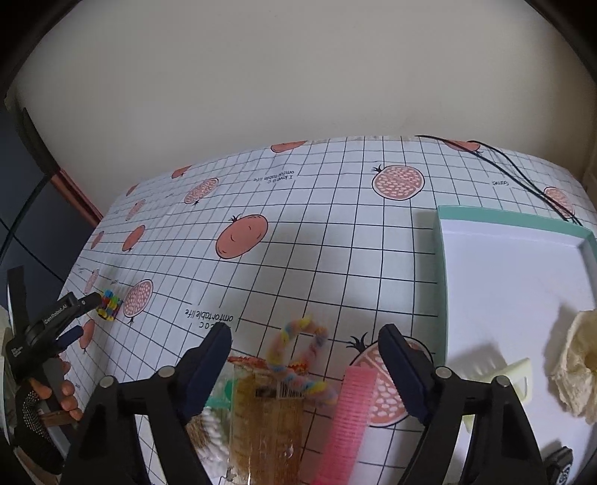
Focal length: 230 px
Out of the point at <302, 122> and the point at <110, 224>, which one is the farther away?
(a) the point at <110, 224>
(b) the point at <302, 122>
(a) the point at <110, 224>
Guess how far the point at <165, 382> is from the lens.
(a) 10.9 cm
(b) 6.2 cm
(b) 6.2 cm
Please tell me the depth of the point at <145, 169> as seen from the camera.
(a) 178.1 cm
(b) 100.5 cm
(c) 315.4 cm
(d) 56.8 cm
(d) 56.8 cm
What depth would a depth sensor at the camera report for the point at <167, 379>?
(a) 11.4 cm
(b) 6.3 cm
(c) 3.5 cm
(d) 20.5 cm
(b) 6.3 cm
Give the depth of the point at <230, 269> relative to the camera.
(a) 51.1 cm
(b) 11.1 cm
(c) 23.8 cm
(c) 23.8 cm
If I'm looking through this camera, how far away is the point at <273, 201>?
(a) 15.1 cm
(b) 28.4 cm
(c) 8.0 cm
(b) 28.4 cm
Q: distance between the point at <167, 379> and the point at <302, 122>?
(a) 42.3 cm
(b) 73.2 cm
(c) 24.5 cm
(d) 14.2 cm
(a) 42.3 cm
